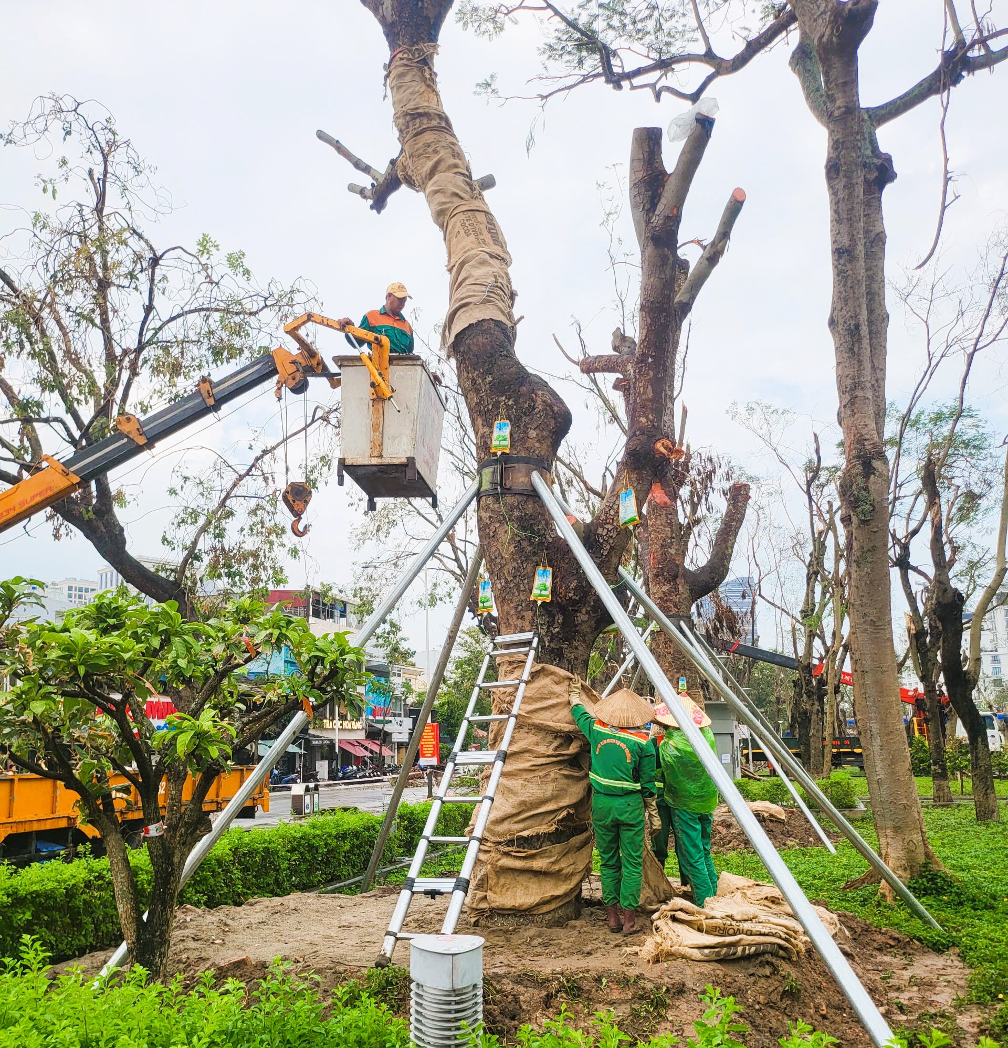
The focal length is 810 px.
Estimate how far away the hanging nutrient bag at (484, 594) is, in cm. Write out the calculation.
Edge pixels: (486, 577), (484, 614)
Actual size ≈ 28.5 cm
Size in the image = √((486 − 484)² + (614 − 577)²) = 37 px
Depth = focal length × actual size ÷ size in the image = 810 × 28.5 ÷ 37 = 623.9 cm
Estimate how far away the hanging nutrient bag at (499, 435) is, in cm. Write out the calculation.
Edge pixels: (499, 420), (499, 453)
Actual size ≈ 24.0 cm
Size in the image = 453 − 420 = 33 px
Depth = focal length × actual size ÷ size in the image = 810 × 24.0 ÷ 33 = 589.1 cm
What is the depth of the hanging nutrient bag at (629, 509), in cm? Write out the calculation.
Edge pixels: (623, 489), (630, 526)
Actual size ≈ 24.6 cm
Size in the image = √((630 − 623)² + (526 − 489)²) = 38 px
Depth = focal length × actual size ÷ size in the image = 810 × 24.6 ÷ 38 = 524.4 cm
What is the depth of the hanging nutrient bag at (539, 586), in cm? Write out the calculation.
Edge pixels: (544, 566), (539, 602)
Actual size ≈ 24.3 cm
Size in the image = √((544 − 539)² + (602 − 566)²) = 36 px
Depth = focal length × actual size ÷ size in the image = 810 × 24.3 ÷ 36 = 546.8 cm
